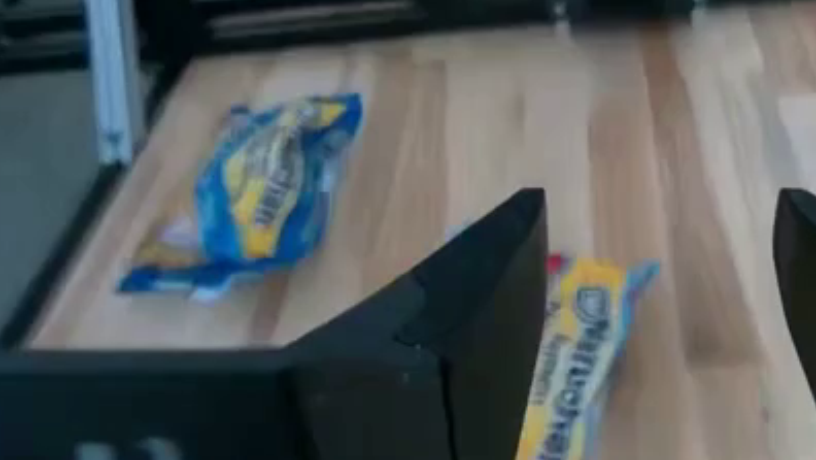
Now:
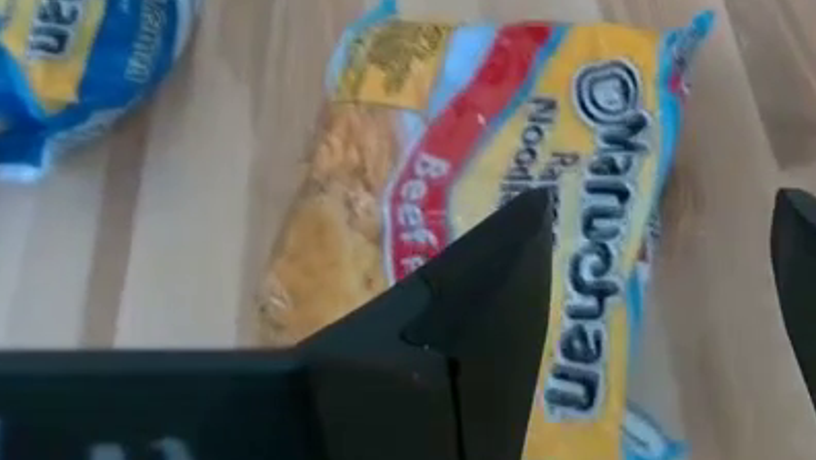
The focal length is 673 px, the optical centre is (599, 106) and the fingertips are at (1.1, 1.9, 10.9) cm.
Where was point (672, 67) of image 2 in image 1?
[630, 294]
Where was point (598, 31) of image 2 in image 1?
[590, 266]
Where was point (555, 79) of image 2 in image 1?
[563, 292]
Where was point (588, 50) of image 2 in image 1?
[583, 277]
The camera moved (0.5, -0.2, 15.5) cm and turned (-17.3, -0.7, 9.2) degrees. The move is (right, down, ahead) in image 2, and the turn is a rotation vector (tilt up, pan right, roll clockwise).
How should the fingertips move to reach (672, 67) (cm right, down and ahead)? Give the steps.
Match in image 1: (630, 294)
Lens distortion: small, but the shift is too small to rely on once the turn is undone
Depth ≈ 19.1 cm
Right of the camera = (x - centre x) * depth / focal length = (672 - 599) * 19.1 / 673 = 2.1 cm
Down from the camera = (y - centre y) * depth / focal length = (67 - 106) * 19.1 / 673 = -1.1 cm
From the fingertips = (right, down, depth) - fingertips = (2.1, -1.1, 19.1) - (1.1, 1.9, 10.9) = (1.0, -3.0, 8.2) cm
If I closed now, would that point be between the fingertips? no
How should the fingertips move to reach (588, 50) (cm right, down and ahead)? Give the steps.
Match in image 1: (583, 277)
Lens distortion: small
With the camera's turn undone = (583, 277) rotated by (17.3, 0.7, -9.2) degrees = (602, 71)
Shift in y = 71 - 50 = 21 px
Pixels from centre = 71 - 106 = -35 px
Depth = (focal length * move down - pixels from centre * move ahead) / shift = (673 * (-0.2) - (-35) * 15.5) / 21 = (-134.6 - (-542.5)) / 21 = 407.9 / 21 = 19.4 cm
Right of the camera = (x - centre x) * depth / focal length = (588 - 599) * 19.4 / 673 = -0.3 cm
Down from the camera = (y - centre y) * depth / focal length = (50 - 106) * 19.4 / 673 = -1.6 cm
From the fingertips = (right, down, depth) - fingertips = (-0.3, -1.6, 19.4) - (1.1, 1.9, 10.9) = (-1.4, -3.5, 8.5) cm
If I closed now, would that point be between the fingertips? no
